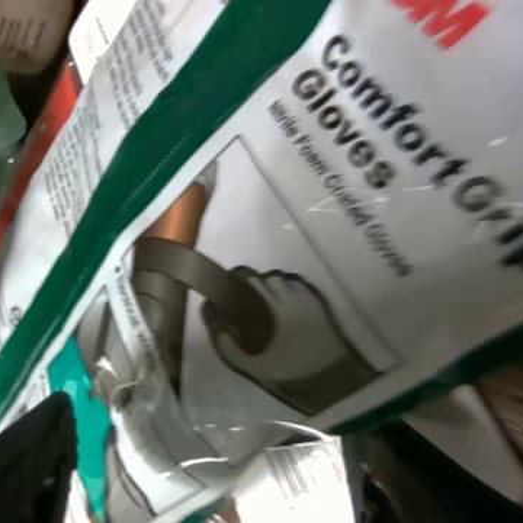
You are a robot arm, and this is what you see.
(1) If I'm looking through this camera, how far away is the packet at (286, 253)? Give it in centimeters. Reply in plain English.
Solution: It's roughly 8.8 centimetres from the lens.
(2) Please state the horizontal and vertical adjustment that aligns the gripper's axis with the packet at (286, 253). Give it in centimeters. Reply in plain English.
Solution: You'd move 1.6 centimetres to the right and 3.6 centimetres up.
